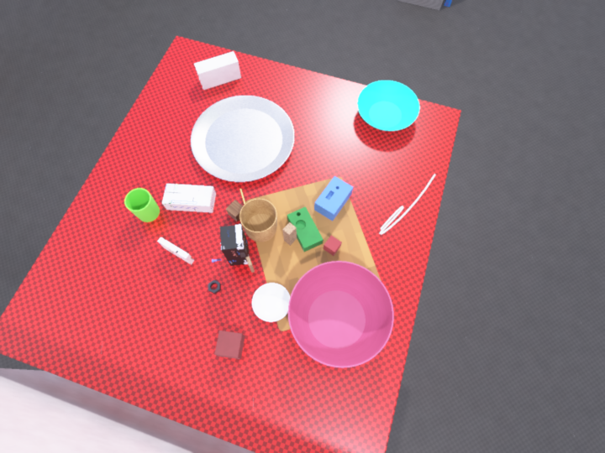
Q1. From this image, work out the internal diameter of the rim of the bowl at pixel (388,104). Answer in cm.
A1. 16.0

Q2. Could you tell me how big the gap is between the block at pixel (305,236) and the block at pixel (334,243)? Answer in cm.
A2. 0.8

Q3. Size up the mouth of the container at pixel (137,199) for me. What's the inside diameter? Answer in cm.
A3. 5.3

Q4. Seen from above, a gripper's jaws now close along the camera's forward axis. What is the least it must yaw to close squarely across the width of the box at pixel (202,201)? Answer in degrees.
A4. 4

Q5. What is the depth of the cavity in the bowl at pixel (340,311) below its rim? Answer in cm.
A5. 8.8

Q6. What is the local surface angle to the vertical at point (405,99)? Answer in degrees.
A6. 45

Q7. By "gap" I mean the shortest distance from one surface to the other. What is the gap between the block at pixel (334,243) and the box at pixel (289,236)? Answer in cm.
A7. 6.7

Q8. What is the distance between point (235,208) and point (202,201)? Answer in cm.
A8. 8.0

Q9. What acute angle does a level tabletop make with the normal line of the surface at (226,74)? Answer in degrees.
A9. 0

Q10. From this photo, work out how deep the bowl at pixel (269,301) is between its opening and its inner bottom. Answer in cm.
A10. 1.9

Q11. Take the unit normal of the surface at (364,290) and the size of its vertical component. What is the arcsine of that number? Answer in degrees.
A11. 35

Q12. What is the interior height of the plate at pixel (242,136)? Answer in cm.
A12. 1.5

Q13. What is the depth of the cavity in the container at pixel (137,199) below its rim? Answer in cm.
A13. 6.5

